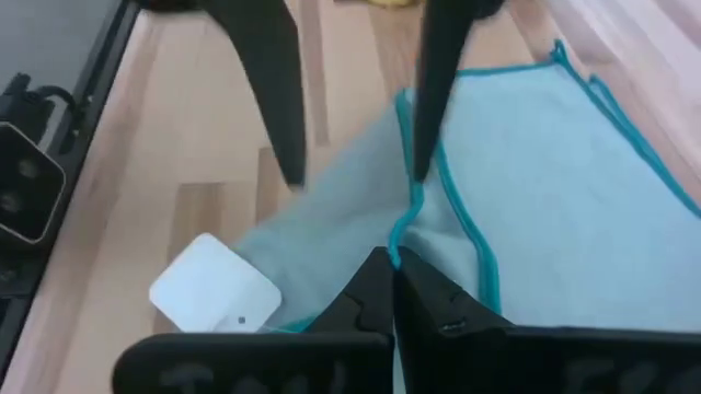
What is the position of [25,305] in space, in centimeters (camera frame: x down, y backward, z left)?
(4.8, -16.0, 14.8)

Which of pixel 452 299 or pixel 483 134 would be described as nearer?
pixel 452 299

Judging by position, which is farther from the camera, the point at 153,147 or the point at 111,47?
the point at 111,47

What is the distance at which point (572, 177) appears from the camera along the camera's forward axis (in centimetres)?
23.3

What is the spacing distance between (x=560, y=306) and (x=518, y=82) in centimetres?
17.7

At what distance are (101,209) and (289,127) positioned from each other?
0.141m

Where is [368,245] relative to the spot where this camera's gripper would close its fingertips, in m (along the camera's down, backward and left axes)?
(0.006, -0.082, 0.002)

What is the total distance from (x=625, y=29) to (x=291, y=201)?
36.5 centimetres

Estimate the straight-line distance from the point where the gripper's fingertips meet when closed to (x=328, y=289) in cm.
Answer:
7.5

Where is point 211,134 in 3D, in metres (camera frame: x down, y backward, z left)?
(-0.041, -0.222, 0.087)

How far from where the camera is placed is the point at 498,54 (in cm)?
29.6

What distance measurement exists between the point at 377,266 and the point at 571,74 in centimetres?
29.3

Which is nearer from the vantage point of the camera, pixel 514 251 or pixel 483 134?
pixel 514 251

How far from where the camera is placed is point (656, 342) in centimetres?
3.5

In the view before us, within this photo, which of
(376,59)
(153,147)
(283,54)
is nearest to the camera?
(283,54)

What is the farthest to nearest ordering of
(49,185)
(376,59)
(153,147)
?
(376,59) > (153,147) > (49,185)

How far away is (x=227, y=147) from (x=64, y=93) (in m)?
0.110

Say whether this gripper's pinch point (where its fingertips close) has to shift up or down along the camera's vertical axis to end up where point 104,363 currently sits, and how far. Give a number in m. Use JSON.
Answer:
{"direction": "down", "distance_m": 0.052}

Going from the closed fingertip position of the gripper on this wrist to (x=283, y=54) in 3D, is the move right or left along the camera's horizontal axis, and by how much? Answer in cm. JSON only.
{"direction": "left", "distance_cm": 3.1}

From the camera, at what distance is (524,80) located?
0.281m

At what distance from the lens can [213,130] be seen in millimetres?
224

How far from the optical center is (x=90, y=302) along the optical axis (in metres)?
0.164

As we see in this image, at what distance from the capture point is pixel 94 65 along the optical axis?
0.242 m

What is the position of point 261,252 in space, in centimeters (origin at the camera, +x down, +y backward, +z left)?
(2.7, -18.3, 4.6)

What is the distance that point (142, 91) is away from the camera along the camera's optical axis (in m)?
0.234

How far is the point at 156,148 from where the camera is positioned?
212mm

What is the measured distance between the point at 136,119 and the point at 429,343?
23.0 cm
